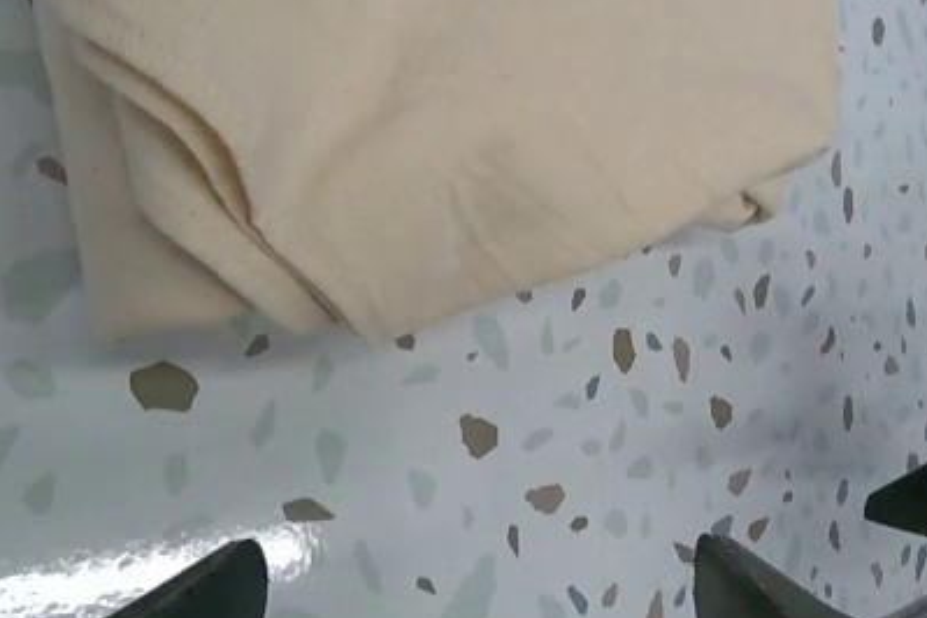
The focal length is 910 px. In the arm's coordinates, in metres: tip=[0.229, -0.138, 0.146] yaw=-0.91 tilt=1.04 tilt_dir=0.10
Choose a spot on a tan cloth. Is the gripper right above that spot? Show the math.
Tan cloth: at (384, 82)
Where the gripper would land: (159, 477)
Gap right in the picture ≈ 0.024 m
Gap up in the picture ≈ 0.096 m
Picture right, in the arm's axes = (cos(yaw), sin(yaw)) = (cos(-0.91), sin(-0.91)) = (0.614, -0.790)
Picture up, in the arm's axes = (-sin(yaw), cos(yaw)) = (0.790, 0.614)
Move = gap right * picture right + gap up * picture up = 0.024 * (0.614, -0.790) + 0.096 * (0.790, 0.614) = (0.091, 0.040) m
Target = tip + move = (0.229, -0.138) + (0.091, 0.040) = (0.320, -0.098) m
Distance to move = sqrt(0.091^2 + 0.040^2) = 0.099 m
Lined up (within 0.02 m)? 0.099 >= 0.02, so no
